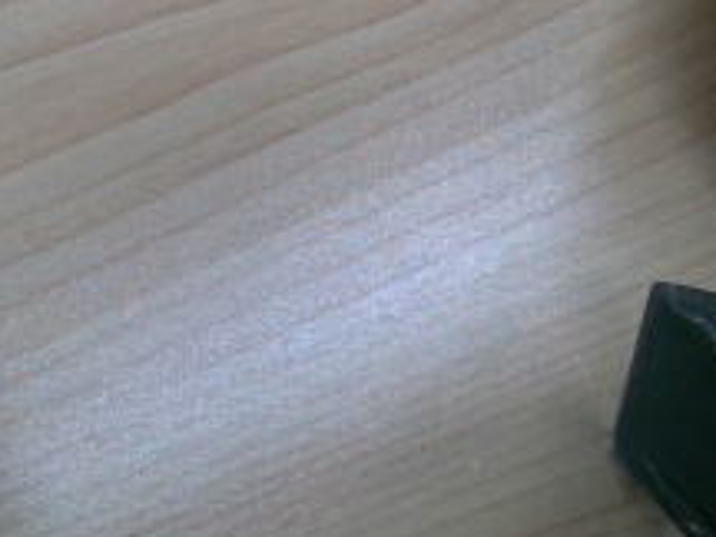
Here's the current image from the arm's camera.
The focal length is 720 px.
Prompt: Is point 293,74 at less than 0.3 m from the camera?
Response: Yes.

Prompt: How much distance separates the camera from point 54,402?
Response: From the viewpoint of this photo, point 54,402 is 0.095 m away.

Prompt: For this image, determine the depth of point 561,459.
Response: From the lens, point 561,459 is about 0.107 m away.

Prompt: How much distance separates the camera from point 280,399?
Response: Point 280,399 is at a depth of 0.102 m.

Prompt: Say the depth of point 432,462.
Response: Looking through the camera, point 432,462 is about 0.103 m away.

